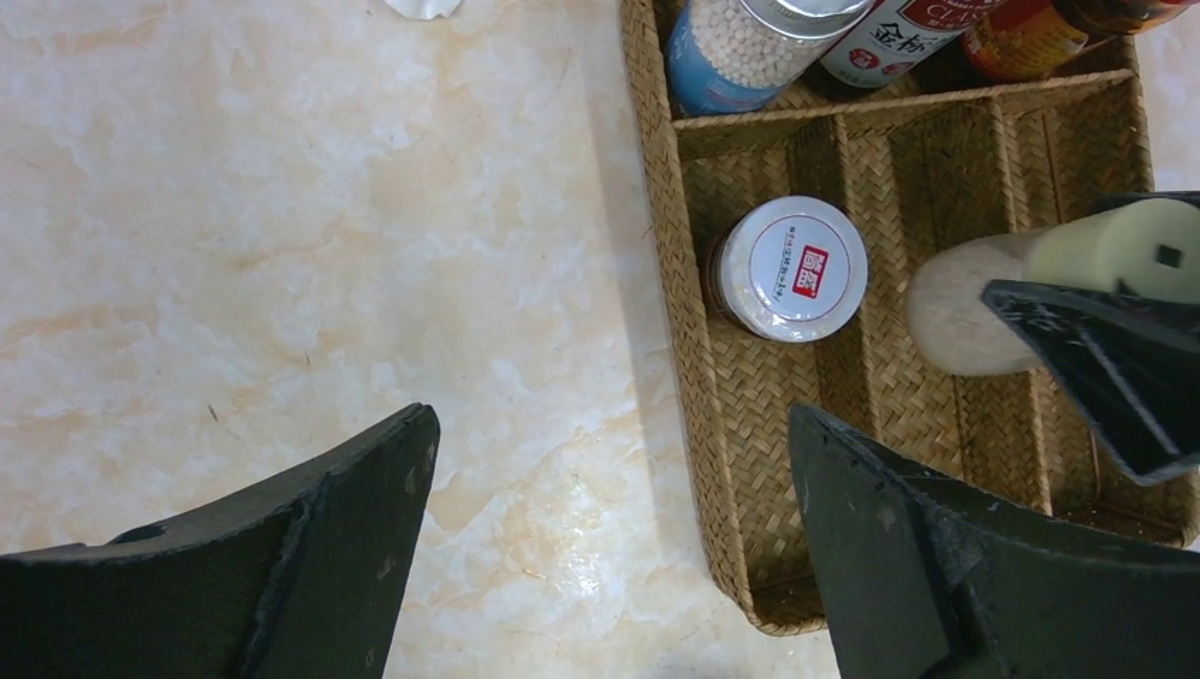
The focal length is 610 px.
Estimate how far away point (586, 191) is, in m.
0.342
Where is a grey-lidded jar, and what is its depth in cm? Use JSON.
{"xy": [747, 43], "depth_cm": 22.7}
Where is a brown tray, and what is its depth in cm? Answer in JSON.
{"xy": [947, 169], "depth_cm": 34.6}
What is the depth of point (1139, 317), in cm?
17.6
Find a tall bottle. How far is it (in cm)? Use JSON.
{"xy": [1035, 34], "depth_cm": 28.2}
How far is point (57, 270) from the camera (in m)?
0.311
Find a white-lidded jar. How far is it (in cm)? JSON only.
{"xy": [786, 268], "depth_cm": 25.5}
